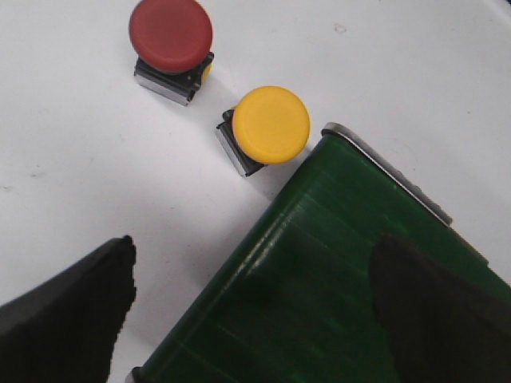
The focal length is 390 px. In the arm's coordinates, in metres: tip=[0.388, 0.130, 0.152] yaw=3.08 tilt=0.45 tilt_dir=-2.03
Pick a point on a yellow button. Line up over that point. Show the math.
Yellow button: pixel (270, 120)
Going straight down, the gripper lands at: (207, 237)
Offset right in the image ≈ 0.020 m
Offset up in the image ≈ 0.065 m
Image right, in the arm's axes = (cos(yaw), sin(yaw)) = (cos(3.08), sin(3.08)) = (-0.998, 0.062)
Image up, in the arm's axes = (-sin(yaw), cos(yaw)) = (-0.062, -0.998)
Move = offset right * image right + offset up * image up = 0.020 * (-0.998, 0.062) + 0.065 * (-0.062, -0.998) = (-0.024, -0.064) m
Target = tip + move = (0.388, 0.130) + (-0.024, -0.064) = (0.364, 0.066) m
Distance to move = sqrt((-0.024)^2 + (-0.064)^2) = 0.068 m
Lined up to begin with (within 0.02 m)? 0.068 >= 0.02, so no
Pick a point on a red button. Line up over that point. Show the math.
Red button: pixel (171, 31)
Going straight down, the gripper lands at: (207, 237)
Offset right in the image ≈ -0.028 m
Offset up in the image ≈ 0.103 m
Image right, in the arm's axes = (cos(yaw), sin(yaw)) = (cos(3.08), sin(3.08)) = (-0.998, 0.062)
Image up, in the arm's axes = (-sin(yaw), cos(yaw)) = (-0.062, -0.998)
Move = offset right * image right + offset up * image up = -0.028 * (-0.998, 0.062) + 0.103 * (-0.062, -0.998) = (0.022, -0.105) m
Target = tip + move = (0.388, 0.130) + (0.022, -0.105) = (0.410, 0.025) m
Distance to move = sqrt(0.022^2 + (-0.105)^2) = 0.107 m
Lined up to begin with (within 0.02 m)? 0.107 >= 0.02, so no
